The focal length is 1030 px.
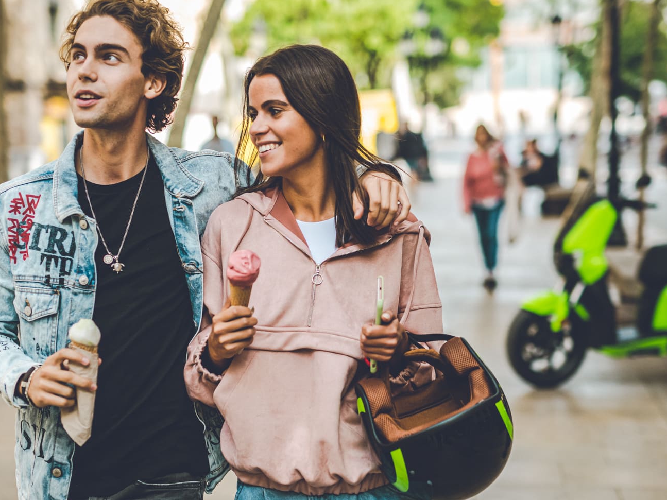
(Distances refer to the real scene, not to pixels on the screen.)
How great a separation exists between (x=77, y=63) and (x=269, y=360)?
0.87 metres

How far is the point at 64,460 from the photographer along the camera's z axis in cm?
243

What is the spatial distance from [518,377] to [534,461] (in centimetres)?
175

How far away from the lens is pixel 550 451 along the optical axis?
5.93 m

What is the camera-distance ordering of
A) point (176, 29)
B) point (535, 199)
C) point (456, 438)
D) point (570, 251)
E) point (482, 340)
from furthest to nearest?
point (535, 199) > point (482, 340) > point (570, 251) > point (176, 29) > point (456, 438)

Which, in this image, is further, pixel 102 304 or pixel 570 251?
pixel 570 251

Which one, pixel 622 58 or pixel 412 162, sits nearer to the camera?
pixel 412 162

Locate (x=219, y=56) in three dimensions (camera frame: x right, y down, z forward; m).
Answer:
(-3.61, -6.09, 32.64)

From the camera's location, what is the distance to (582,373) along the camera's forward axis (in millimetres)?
8024

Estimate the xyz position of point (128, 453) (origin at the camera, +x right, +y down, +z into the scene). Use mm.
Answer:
(-485, 482, 2416)

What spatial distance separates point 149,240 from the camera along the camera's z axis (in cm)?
254

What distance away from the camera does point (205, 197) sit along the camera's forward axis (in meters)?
2.64

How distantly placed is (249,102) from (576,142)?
59.2m

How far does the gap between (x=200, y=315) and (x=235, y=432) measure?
1.11ft

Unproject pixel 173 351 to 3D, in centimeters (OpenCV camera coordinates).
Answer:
(-39, 25, 248)

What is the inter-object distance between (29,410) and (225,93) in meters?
26.3

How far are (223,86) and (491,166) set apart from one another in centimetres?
2211

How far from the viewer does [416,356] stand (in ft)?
7.58

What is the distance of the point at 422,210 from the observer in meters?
22.8

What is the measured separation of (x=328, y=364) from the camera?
88.6 inches

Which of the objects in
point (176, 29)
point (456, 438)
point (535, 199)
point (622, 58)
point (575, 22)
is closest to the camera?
point (456, 438)

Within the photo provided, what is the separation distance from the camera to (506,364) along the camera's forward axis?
8255mm
